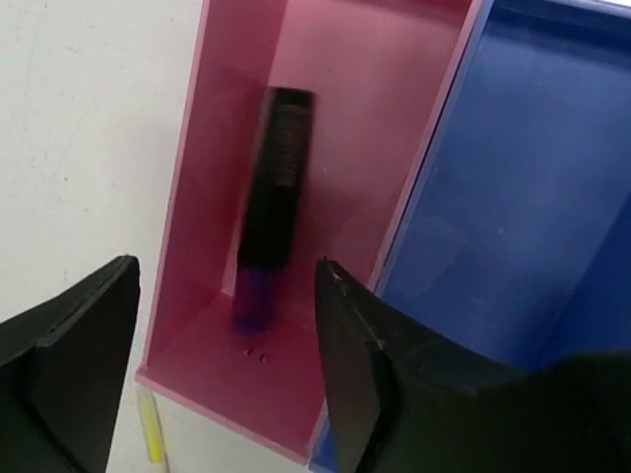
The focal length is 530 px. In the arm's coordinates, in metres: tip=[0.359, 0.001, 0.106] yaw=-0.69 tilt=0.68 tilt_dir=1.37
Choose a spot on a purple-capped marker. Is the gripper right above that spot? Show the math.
Purple-capped marker: at (273, 207)
Where the gripper would land: (301, 197)
Gap right in the image ≈ -0.010 m
Gap up in the image ≈ -0.003 m
Image right, in the arm's axes = (cos(yaw), sin(yaw)) = (cos(-0.69), sin(-0.69)) = (0.771, -0.637)
Image up, in the arm's axes = (-sin(yaw), cos(yaw)) = (0.637, 0.771)
Move = gap right × image right + gap up × image up = -0.010 × (0.771, -0.637) + (-0.003) × (0.637, 0.771) = (-0.010, 0.004) m
Goal = tip + move = (0.359, 0.001) + (-0.010, 0.004) = (0.349, 0.005) m
Length of the move = √((-0.010)² + 0.004²) = 0.011 m
Lined up (within 0.02 m)? 0.011 < 0.02, so yes
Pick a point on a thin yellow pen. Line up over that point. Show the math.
Thin yellow pen: at (156, 461)
Where the gripper would land: (301, 197)
Gap right in the image ≈ -0.092 m
Gap up in the image ≈ -0.184 m
Image right, in the arm's axes = (cos(yaw), sin(yaw)) = (cos(-0.69), sin(-0.69)) = (0.771, -0.637)
Image up, in the arm's axes = (-sin(yaw), cos(yaw)) = (0.637, 0.771)
Move = gap right × image right + gap up × image up = -0.092 × (0.771, -0.637) + (-0.184) × (0.637, 0.771) = (-0.188, -0.083) m
Goal = tip + move = (0.359, 0.001) + (-0.188, -0.083) = (0.171, -0.082) m
Length of the move = √((-0.188)² + (-0.083)²) = 0.206 m
Lined up already (within 0.02 m)? 0.206 ≥ 0.02, so no
